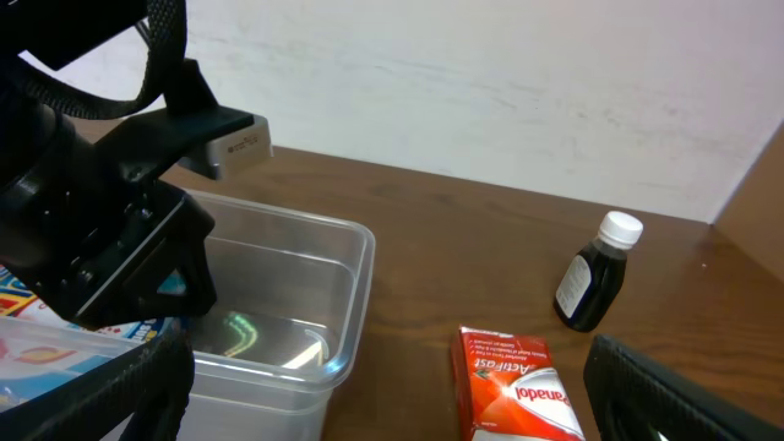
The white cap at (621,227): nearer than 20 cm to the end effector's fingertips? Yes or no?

no

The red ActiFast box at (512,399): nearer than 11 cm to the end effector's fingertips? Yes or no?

no

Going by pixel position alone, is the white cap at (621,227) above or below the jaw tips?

above

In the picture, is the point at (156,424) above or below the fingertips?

below

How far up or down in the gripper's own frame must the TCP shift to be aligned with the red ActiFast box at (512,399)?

13.5 cm down

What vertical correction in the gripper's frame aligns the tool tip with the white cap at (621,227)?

7.1 cm down

